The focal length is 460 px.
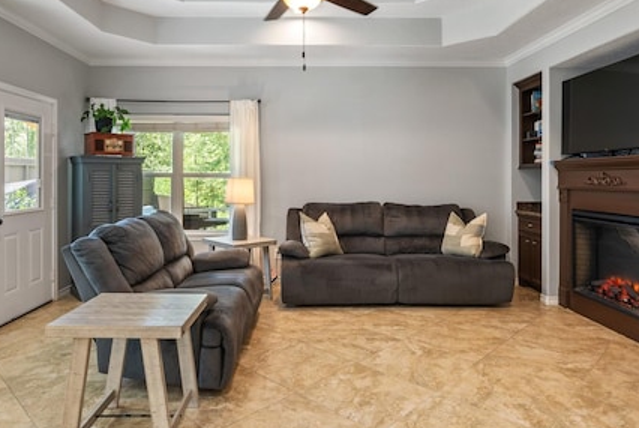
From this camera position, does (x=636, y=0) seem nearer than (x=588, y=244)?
Yes

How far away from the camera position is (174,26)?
4.48 m

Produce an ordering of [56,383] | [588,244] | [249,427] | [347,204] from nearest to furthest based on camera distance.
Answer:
[249,427]
[56,383]
[588,244]
[347,204]

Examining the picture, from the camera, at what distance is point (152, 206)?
5.27 m

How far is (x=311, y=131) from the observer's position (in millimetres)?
5264

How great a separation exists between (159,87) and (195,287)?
2.87 metres

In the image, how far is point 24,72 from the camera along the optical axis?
383 cm

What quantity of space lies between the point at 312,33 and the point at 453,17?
1408mm

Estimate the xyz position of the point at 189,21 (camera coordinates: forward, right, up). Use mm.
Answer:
(4473, -1311, 1941)

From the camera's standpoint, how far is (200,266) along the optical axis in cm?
388

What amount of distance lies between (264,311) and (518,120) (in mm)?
3486

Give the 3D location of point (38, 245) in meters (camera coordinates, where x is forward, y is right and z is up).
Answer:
(4.20, -2.62, -0.29)

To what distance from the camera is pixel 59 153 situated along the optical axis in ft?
14.6

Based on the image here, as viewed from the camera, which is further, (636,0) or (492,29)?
(492,29)

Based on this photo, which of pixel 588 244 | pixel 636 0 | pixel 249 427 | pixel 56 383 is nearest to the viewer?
pixel 249 427

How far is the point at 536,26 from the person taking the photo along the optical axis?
4.04 m

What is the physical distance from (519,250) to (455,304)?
4.30 ft

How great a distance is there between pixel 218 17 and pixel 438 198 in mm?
3129

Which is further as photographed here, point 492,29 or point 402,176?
point 402,176

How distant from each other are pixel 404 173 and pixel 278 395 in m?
3.35

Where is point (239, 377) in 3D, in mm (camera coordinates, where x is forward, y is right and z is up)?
(2816, -490, -986)

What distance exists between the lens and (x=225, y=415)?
2.38 metres

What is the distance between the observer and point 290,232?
495cm
